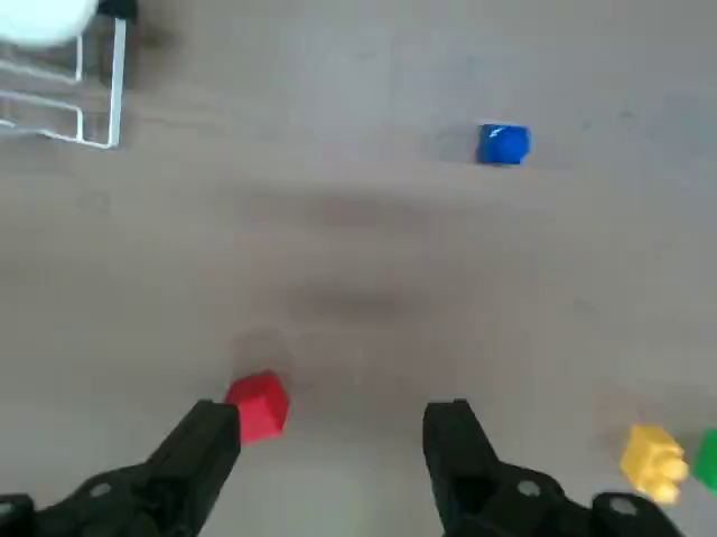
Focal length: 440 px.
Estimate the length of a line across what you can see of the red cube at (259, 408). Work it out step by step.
Real size ≈ 6.9 cm
Endpoints: (247, 377), (271, 436)
Apparent size = √((271 − 247)² + (436 − 377)²) = 64 px
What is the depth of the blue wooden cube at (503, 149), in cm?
36.1
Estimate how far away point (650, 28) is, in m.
0.370
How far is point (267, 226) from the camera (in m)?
0.423
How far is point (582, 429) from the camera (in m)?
0.497
